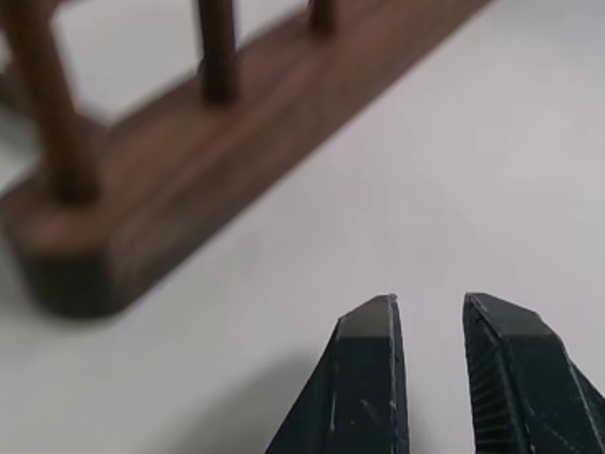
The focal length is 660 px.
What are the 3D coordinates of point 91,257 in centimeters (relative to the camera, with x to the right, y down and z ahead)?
(-3.7, 0.6, 12.0)

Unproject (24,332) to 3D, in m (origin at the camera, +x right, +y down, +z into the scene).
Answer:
(-0.052, 0.020, 0.126)

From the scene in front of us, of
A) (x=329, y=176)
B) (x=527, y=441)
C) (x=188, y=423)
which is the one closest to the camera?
(x=527, y=441)

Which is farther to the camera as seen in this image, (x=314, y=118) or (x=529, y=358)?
(x=314, y=118)

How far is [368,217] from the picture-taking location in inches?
5.86

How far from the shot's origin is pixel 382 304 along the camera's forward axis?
0.094 meters

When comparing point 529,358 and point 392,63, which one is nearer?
point 529,358

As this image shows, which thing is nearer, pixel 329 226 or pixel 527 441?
pixel 527 441

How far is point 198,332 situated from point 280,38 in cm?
7.9

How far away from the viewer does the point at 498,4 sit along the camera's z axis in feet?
0.731

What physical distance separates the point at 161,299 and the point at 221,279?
1.2 cm

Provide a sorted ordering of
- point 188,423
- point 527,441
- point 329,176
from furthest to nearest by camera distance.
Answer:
point 329,176, point 188,423, point 527,441

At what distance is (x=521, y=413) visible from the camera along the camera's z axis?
0.218 feet

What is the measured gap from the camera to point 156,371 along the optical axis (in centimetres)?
12.0

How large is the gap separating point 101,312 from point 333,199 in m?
0.056

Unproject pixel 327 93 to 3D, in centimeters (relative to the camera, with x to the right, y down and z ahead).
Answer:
(0.6, -3.2, 16.0)

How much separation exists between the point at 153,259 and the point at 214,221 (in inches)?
0.66

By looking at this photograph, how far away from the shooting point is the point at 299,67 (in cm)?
15.9

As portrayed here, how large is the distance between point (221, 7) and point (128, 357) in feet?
0.230

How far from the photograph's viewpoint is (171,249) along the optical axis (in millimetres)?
134

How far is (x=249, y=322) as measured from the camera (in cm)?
12.8

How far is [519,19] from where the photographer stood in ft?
0.709

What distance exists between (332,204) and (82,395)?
67mm
